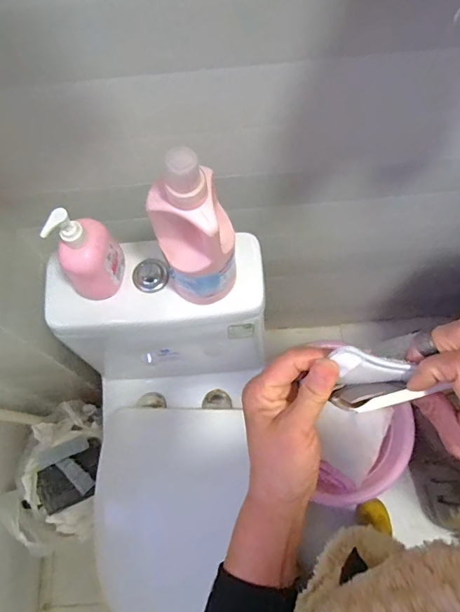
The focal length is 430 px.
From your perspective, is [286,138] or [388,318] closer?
[286,138]

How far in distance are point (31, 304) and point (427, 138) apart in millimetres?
729

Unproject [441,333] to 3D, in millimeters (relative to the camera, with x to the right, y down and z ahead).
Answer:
(137, 18, 281)

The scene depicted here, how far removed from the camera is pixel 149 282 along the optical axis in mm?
687

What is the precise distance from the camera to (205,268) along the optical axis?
1.783 ft

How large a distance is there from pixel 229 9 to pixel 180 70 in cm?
9.5

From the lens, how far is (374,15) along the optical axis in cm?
48.6

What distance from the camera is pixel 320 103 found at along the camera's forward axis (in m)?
0.62

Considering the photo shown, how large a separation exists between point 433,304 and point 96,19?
1.07 meters

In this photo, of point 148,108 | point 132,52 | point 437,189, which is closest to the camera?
point 132,52

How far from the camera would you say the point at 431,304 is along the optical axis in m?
1.22

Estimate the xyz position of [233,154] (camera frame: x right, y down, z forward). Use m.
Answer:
(0.006, -0.246, 0.704)

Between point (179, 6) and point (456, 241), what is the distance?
779 mm

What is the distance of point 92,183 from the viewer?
2.426ft

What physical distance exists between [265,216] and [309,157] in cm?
16.7

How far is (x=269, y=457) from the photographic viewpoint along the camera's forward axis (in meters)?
0.31

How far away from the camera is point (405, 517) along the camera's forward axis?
119.1 centimetres

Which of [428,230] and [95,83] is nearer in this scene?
[95,83]

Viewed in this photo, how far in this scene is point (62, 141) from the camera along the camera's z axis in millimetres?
668

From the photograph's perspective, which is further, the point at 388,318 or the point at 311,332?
the point at 311,332

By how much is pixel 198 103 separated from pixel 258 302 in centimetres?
30.3

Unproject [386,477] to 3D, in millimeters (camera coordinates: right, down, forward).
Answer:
(406, 446, 1123)

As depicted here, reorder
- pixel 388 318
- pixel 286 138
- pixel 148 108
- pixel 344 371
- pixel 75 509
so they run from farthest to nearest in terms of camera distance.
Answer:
1. pixel 388 318
2. pixel 75 509
3. pixel 286 138
4. pixel 148 108
5. pixel 344 371
